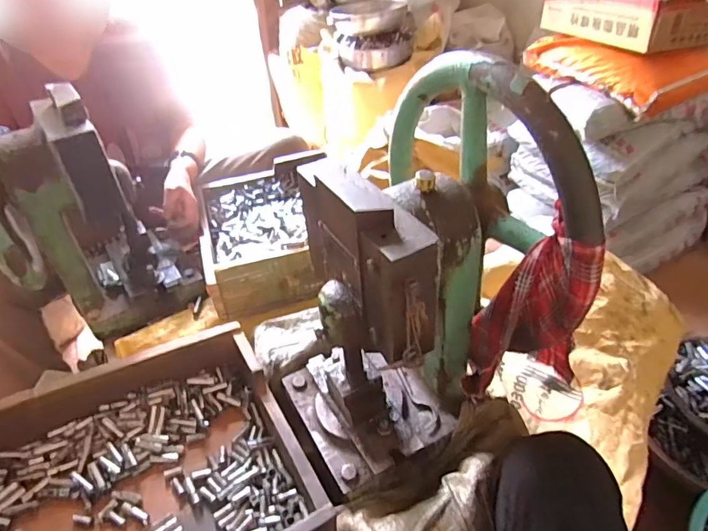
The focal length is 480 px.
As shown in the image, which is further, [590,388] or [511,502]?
[590,388]

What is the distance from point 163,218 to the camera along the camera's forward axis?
1053 mm

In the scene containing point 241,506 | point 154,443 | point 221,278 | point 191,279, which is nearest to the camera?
point 241,506

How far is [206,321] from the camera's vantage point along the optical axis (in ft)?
3.10

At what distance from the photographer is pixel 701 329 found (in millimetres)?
1464

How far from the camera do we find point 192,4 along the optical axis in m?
2.11

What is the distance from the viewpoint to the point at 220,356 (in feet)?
2.46

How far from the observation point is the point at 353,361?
632mm

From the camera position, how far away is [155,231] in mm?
1064

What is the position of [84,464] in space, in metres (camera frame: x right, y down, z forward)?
(-0.362, 0.269, 0.648)

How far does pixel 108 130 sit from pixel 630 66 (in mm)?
1276

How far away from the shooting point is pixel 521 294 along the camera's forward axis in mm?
503

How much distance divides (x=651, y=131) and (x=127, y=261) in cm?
138.9

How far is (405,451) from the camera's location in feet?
2.02

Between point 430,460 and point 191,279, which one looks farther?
point 191,279

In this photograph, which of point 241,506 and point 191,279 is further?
point 191,279

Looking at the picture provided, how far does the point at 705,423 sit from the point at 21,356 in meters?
1.42

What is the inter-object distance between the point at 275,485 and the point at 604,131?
4.007 ft

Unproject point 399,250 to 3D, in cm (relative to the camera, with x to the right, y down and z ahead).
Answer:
(4.1, -1.3, 42.0)

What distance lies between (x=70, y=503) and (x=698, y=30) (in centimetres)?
158.3

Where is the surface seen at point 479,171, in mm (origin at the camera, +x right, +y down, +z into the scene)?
(144, -106, 542)

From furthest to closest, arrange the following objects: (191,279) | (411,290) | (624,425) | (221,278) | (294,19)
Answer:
(294,19), (191,279), (221,278), (624,425), (411,290)

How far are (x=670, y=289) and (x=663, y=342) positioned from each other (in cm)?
90.6
